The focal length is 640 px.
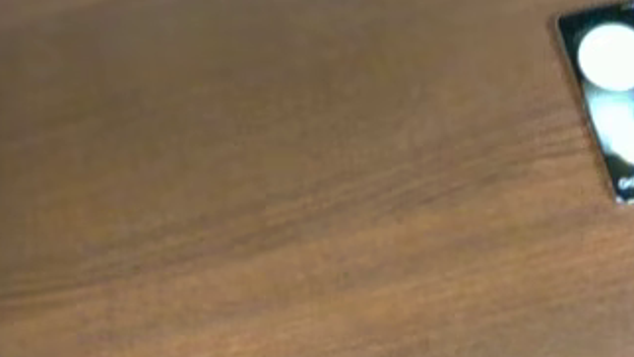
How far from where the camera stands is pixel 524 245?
0.485 m

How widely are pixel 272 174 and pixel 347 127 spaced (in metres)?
0.074

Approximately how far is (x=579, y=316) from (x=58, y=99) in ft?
1.564

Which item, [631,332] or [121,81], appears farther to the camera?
[121,81]

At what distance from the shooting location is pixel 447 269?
48.9cm

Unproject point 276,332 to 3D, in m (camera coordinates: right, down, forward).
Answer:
(-0.031, 0.119, 0.493)

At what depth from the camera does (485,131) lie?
0.517 m

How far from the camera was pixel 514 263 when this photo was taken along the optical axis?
482mm

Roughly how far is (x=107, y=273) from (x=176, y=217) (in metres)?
0.072

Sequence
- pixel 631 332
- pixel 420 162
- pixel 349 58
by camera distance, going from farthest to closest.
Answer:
pixel 349 58 → pixel 420 162 → pixel 631 332

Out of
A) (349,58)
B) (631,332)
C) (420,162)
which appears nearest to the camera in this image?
(631,332)

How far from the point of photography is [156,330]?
508mm

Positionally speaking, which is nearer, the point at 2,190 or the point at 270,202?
the point at 270,202

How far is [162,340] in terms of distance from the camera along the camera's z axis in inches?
19.85

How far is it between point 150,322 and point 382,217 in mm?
203

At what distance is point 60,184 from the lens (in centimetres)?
55.8

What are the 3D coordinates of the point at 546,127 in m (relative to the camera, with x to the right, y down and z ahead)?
(0.185, -0.041, 0.510)

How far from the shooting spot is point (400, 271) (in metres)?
0.494

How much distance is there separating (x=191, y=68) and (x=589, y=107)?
0.339m

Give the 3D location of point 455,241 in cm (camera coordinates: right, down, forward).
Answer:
(10.8, 4.9, 49.4)

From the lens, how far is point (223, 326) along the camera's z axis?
1.642 ft

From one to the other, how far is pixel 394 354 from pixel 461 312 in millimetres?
59
